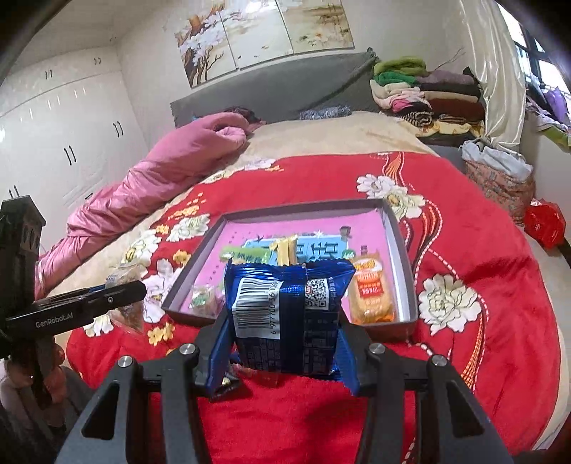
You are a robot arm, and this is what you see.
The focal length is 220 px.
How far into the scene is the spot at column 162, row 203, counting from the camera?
Somewhere near 28.2 inches.
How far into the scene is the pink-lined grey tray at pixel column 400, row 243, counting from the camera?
Somewhere near 9.9 inches.
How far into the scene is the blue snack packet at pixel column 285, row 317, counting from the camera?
Somewhere near 3.7 inches.
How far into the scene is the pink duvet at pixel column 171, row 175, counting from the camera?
Somewhere near 28.7 inches.
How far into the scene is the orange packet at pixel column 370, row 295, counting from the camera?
Somewhere near 8.0 inches.
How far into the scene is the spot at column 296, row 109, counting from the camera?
Somewhere near 67.0 inches.
